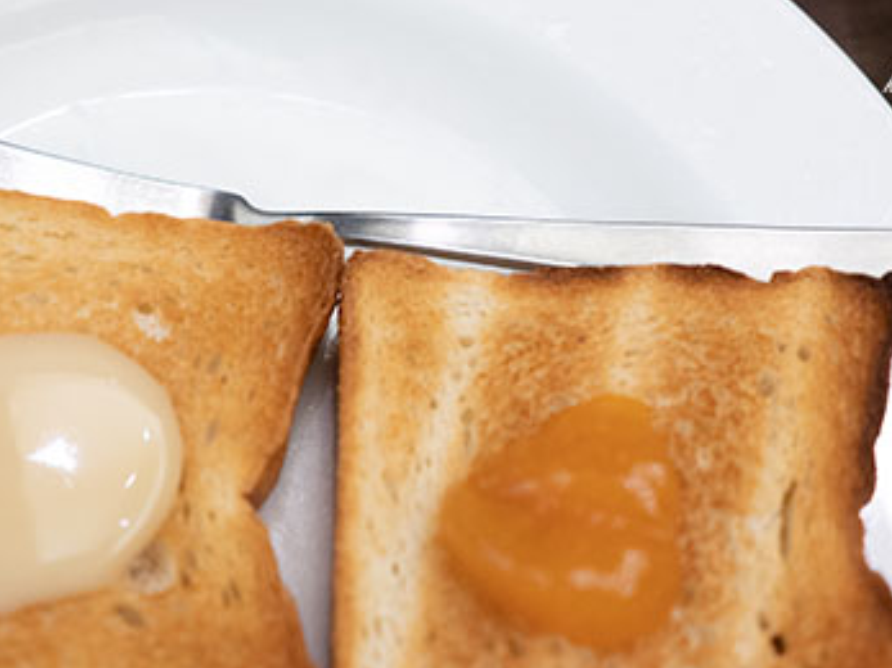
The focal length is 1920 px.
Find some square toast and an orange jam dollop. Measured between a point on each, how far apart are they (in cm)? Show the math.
Square toast: at (744, 615), depth ≈ 28.9 cm
Orange jam dollop: at (574, 525), depth ≈ 27.7 cm
Gap in the image plane ≈ 3.0 cm
Depth gap = 28.9 - 27.7 = 1.2 cm
Total distance = √(gap in the image plane² + depth gap²) = √(3.0² + 1.2²) = 3.2 cm
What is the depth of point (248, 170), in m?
0.330
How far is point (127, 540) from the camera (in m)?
0.281
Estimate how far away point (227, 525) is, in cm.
29.2
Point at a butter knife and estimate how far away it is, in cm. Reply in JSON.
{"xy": [422, 224], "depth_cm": 32.1}
